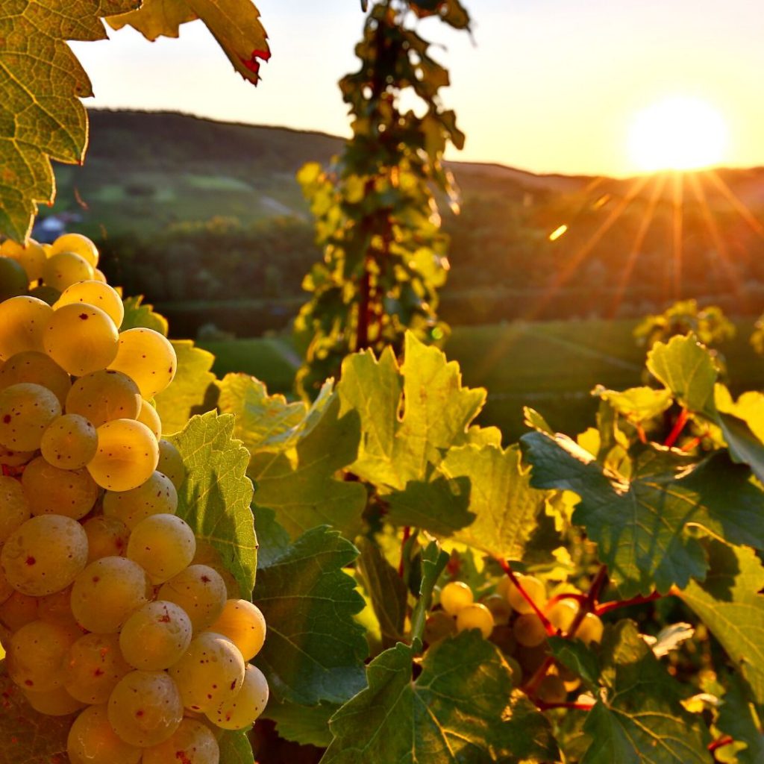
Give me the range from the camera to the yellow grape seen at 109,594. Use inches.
9 inches
